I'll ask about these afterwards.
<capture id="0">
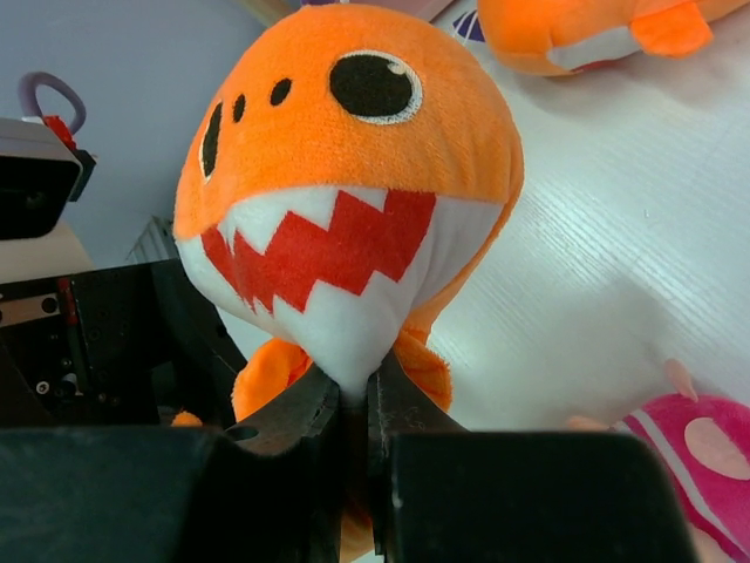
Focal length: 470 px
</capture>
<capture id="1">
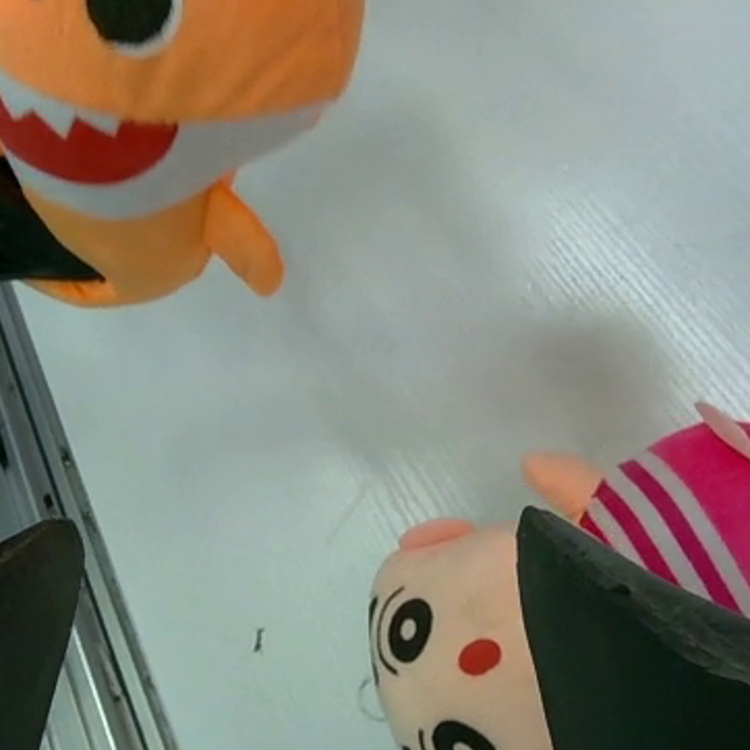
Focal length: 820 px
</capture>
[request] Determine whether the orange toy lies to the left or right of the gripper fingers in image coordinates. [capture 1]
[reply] Left.
